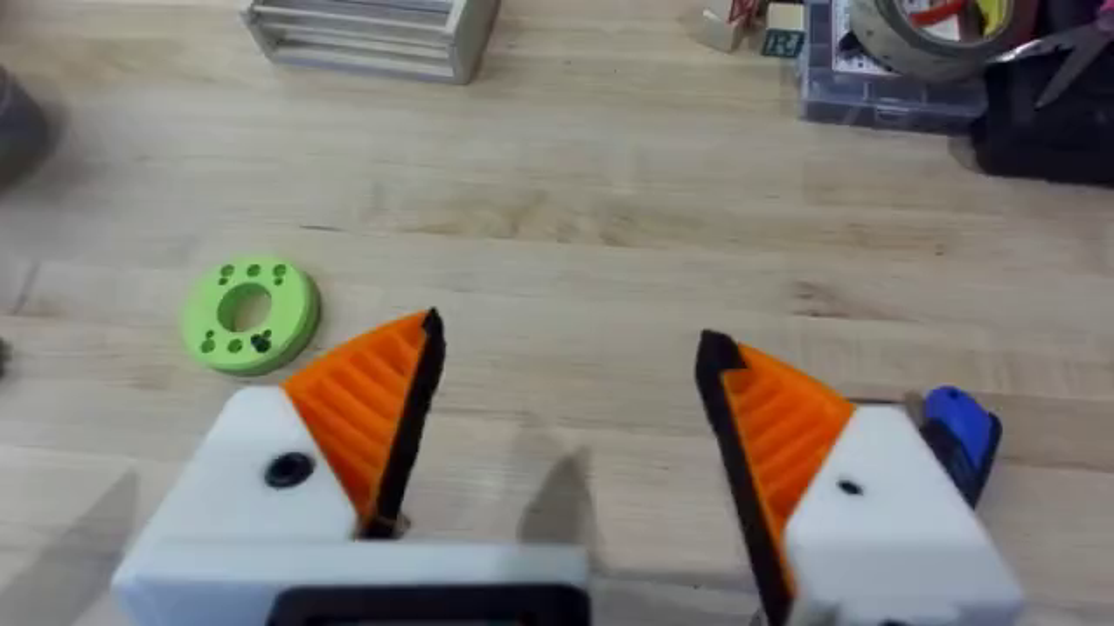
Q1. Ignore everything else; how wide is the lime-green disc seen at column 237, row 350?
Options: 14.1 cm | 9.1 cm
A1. 9.1 cm

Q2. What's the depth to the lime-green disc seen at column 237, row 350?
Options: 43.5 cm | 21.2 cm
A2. 43.5 cm

